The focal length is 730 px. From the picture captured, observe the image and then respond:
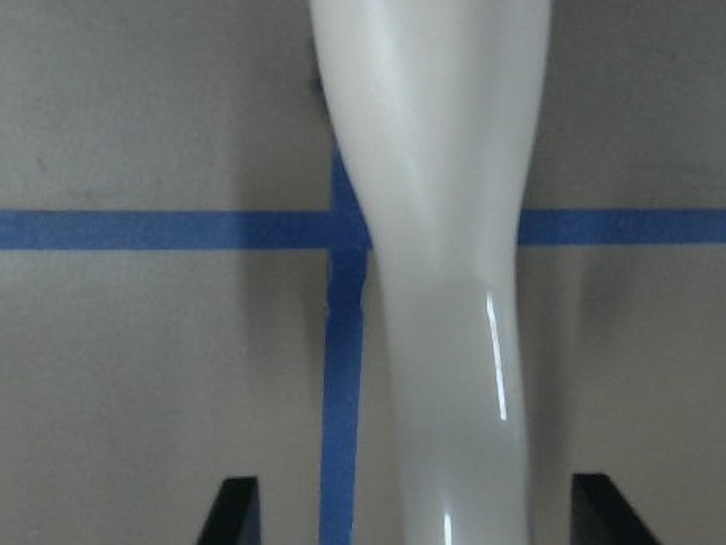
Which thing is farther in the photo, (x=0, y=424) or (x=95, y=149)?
(x=0, y=424)

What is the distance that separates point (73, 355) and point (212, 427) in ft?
0.134

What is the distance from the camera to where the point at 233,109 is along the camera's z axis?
163 millimetres

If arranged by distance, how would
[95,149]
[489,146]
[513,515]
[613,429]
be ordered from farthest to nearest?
[613,429] → [95,149] → [513,515] → [489,146]

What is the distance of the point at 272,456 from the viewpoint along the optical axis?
0.664 feet

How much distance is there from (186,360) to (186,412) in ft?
0.052

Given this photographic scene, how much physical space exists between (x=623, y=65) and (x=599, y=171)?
27 mm

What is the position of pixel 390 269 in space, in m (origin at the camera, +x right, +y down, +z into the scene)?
(0.005, -0.001, 0.126)

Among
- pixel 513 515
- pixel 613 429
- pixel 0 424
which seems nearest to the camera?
pixel 513 515

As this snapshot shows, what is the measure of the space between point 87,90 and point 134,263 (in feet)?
0.137

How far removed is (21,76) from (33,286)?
0.163 feet

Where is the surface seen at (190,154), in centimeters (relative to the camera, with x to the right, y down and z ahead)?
(-3.9, -2.7, 16.6)

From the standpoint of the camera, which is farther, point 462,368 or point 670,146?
point 670,146

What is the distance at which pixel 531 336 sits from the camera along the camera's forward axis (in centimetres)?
19.9

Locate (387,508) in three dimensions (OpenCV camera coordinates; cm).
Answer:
(0.7, 6.9, 21.6)

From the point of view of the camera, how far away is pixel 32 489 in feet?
0.644

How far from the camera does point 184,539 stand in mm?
210

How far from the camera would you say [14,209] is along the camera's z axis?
16.5cm

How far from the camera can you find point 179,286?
0.586ft

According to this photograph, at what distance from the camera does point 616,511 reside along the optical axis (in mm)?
135

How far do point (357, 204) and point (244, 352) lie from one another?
0.160 feet

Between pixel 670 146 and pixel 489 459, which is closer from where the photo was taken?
pixel 489 459

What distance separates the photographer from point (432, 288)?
0.406 ft
